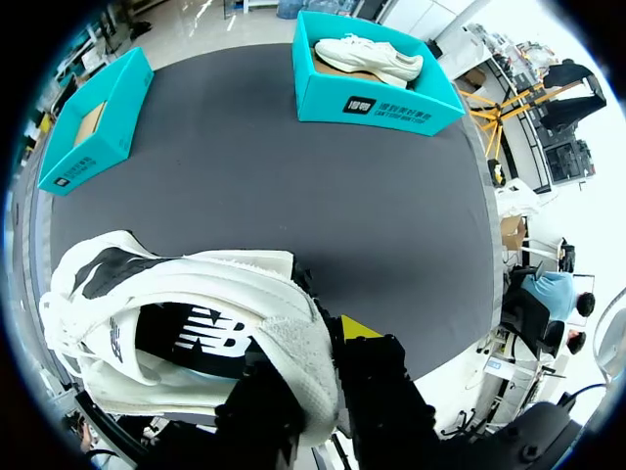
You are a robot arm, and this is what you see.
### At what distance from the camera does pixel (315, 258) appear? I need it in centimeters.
37.5 cm.

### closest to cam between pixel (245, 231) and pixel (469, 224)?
Pixel (245, 231).

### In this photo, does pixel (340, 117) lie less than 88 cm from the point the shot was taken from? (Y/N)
Y.

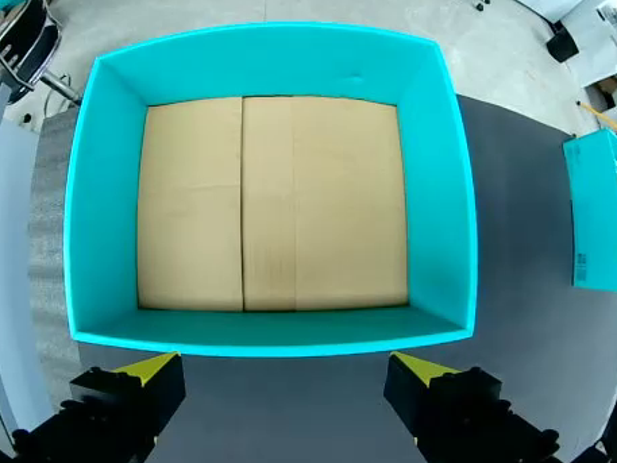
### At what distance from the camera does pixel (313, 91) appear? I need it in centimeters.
34.8 cm.

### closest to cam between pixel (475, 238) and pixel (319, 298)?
Pixel (475, 238).

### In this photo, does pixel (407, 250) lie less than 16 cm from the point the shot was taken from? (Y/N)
N.

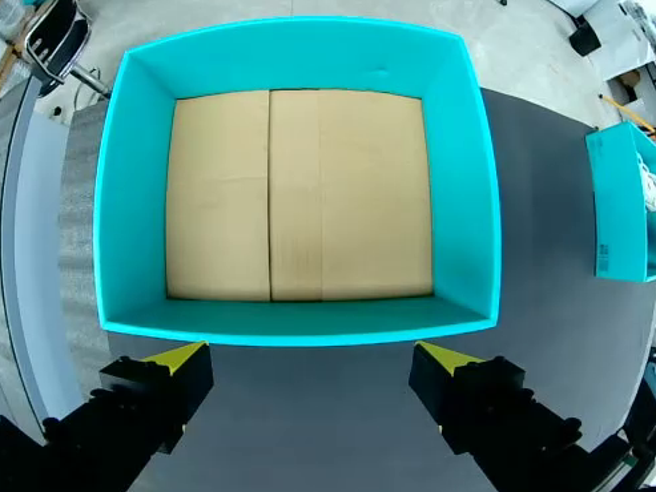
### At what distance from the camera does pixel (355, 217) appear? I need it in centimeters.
34.7 cm.

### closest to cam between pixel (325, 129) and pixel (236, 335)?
Pixel (236, 335).

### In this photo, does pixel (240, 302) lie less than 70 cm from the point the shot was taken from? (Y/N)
Y.

